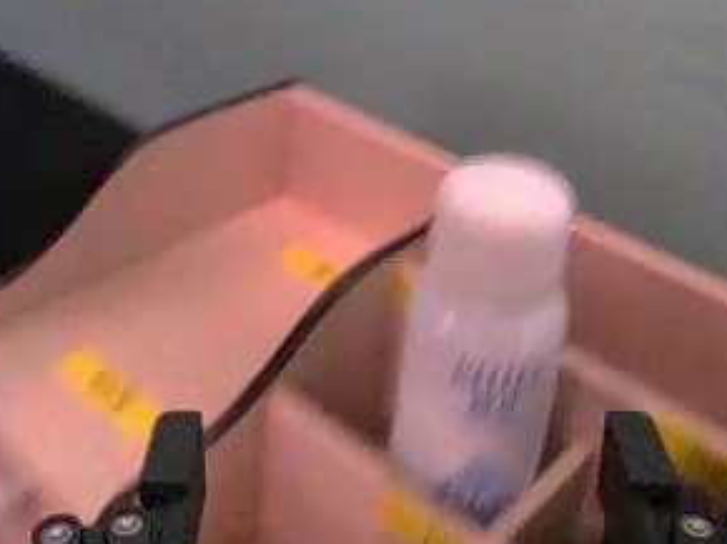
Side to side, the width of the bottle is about 4.2 centimetres.
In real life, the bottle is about 9.9 centimetres long.
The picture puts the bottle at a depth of 25.0 centimetres.
